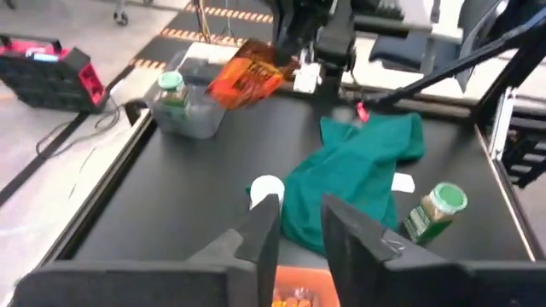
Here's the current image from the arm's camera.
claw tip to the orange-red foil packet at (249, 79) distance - 24.1 cm
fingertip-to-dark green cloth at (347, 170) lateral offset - Right: 11.3 cm
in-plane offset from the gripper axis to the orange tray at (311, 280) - Right: 3.6 cm, down: 21.5 cm
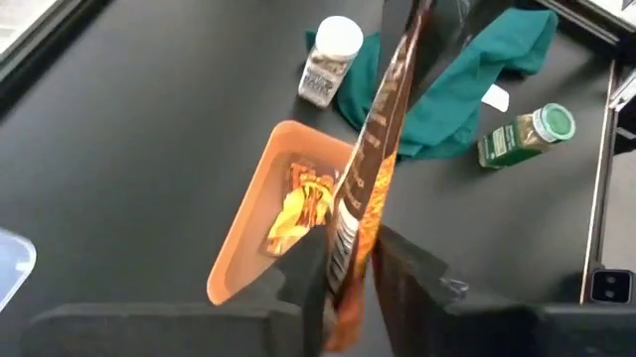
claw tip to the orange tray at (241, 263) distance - 24.4 cm
